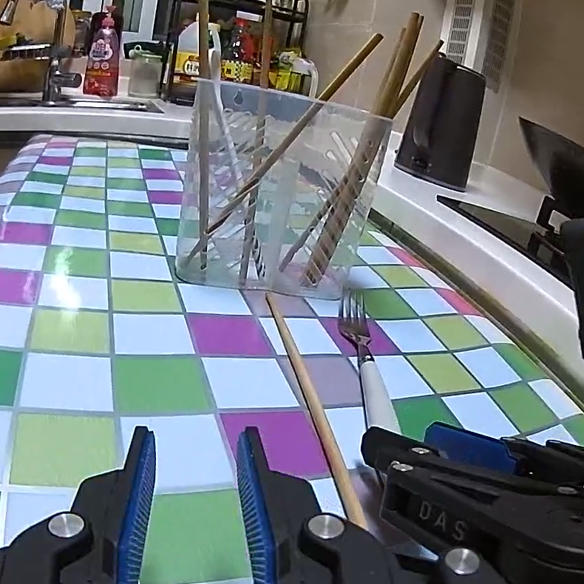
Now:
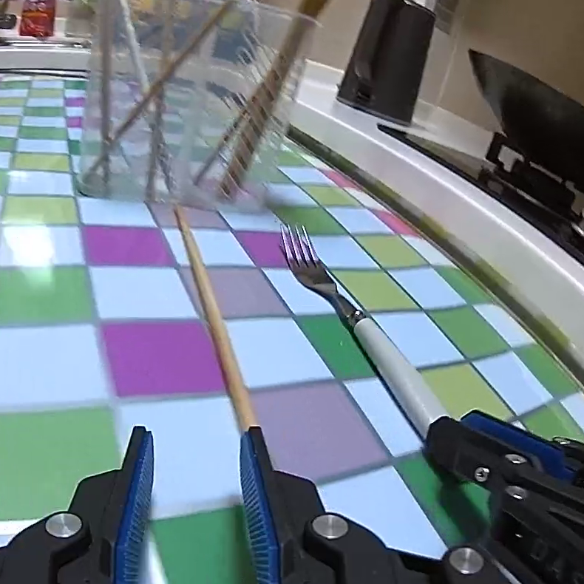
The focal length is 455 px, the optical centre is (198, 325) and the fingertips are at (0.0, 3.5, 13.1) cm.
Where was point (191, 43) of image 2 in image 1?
[283, 144]
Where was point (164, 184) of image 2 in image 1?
[255, 271]
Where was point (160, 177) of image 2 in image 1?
[252, 265]
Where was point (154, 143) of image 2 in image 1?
[248, 234]
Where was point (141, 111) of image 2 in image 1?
[236, 206]
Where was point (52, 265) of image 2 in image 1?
[165, 355]
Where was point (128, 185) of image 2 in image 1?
[222, 271]
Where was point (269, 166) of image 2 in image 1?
[344, 248]
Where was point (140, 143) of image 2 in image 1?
[228, 225]
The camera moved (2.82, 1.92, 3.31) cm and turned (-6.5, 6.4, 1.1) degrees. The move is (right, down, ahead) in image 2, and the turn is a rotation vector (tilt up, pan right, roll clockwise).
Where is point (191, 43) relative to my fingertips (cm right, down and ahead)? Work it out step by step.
In image 1: (283, 144)
Lens distortion: too large to triangulate
Depth ~ 25.4 cm
Right of the camera ~ -0.4 cm
Down from the camera ~ -18.2 cm
Offset = (right, down, depth) - fingertips = (-0.4, -18.2, 25.4) - (0.0, 3.5, 13.1) = (-0.4, -21.7, 12.3) cm
Between the fingers? no
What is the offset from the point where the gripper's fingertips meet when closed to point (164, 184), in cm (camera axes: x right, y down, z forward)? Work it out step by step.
In image 1: (255, 271)
Lens distortion: small
With the camera's turn undone = (255, 271) rotated by (6.5, -6.4, -1.1) degrees = (203, 218)
Shift in x = 203 - 164 = 39 px
Pixels from centre = 203 - 198 = 5 px
Depth = (focal length * move right - pixels from centre * move ahead) / shift = (455 * 2.82 - 5 * 3.31) / 39 = (1283.1 - 16.55) / 39 = 1266.55 / 39 = 32.5 cm
Right of the camera ~ -2.5 cm
Down from the camera ~ -10.5 cm
Offset = (right, down, depth) - fingertips = (-2.5, -10.5, 32.5) - (0.0, 3.5, 13.1) = (-2.5, -14.0, 19.4) cm
Between the fingers? no
